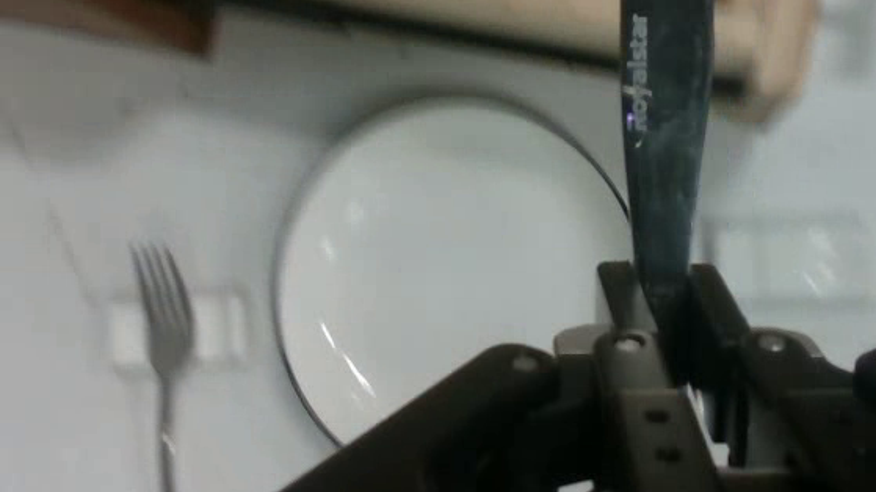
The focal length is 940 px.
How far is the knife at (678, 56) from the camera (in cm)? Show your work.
Real size ≈ 1.6 cm
Endpoints: (621, 56), (713, 56)
Size in the image = 713 − 621 = 92 px
Distance = focal length × real size / size in the image = 940 × 1.6 / 92 = 16.3 cm
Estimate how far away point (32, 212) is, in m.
0.501
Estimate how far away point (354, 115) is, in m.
0.483
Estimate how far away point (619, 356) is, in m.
0.136
